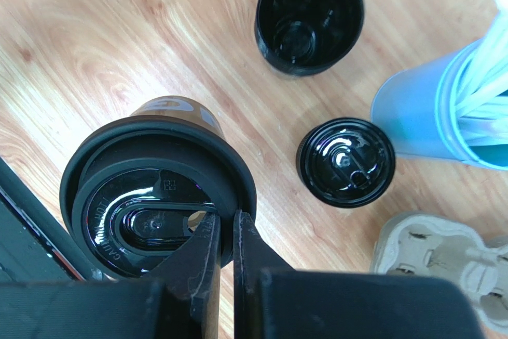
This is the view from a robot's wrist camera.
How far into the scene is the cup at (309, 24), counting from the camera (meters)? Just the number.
0.354

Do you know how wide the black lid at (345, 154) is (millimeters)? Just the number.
92

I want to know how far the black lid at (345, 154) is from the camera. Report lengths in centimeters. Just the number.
33.9

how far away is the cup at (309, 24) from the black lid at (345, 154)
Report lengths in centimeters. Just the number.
14.4

